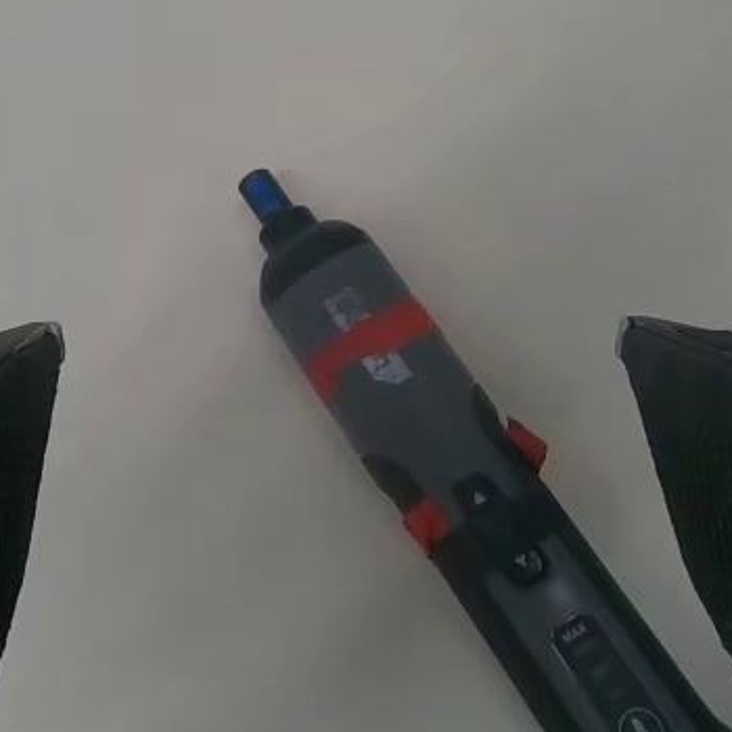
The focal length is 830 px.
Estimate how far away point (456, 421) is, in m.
0.183
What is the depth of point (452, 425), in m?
0.183
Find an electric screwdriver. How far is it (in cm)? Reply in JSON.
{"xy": [613, 703], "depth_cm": 15.9}
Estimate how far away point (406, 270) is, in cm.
23.2
